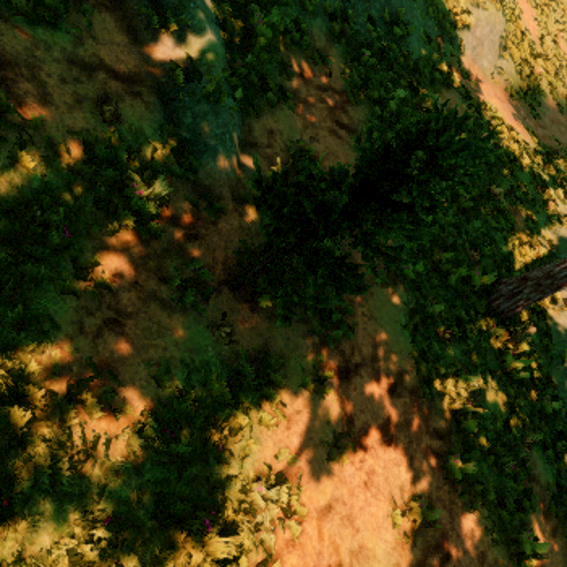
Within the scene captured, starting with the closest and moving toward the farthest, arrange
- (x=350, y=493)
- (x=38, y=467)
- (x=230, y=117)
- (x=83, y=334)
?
(x=38, y=467) → (x=83, y=334) → (x=350, y=493) → (x=230, y=117)

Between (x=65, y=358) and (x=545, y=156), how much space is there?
1690 centimetres

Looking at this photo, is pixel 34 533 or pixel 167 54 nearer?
pixel 34 533

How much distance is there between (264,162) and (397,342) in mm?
4132

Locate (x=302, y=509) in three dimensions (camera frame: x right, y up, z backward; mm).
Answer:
(225, -2976, -6597)

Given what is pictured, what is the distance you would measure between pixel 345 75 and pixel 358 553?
1028cm

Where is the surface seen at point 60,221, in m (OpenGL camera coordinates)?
(-2.40, 0.66, -5.38)

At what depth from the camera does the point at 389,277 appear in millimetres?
10711

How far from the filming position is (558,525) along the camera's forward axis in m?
11.4

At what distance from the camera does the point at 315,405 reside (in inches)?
302

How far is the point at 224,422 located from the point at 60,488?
228 centimetres

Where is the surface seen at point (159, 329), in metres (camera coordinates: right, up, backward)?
(-1.54, -0.59, -6.21)

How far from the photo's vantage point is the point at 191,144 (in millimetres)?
7865

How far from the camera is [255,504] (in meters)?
6.04

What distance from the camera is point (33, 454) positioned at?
4446mm

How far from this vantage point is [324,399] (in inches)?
308

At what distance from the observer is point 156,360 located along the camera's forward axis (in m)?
5.97

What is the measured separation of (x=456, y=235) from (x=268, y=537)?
9063mm

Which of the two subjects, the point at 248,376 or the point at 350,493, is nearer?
the point at 248,376

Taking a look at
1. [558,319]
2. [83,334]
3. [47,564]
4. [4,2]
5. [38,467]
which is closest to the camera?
[47,564]

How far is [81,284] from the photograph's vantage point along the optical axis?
5.53 meters

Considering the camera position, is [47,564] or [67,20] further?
[67,20]

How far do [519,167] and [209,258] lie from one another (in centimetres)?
1245
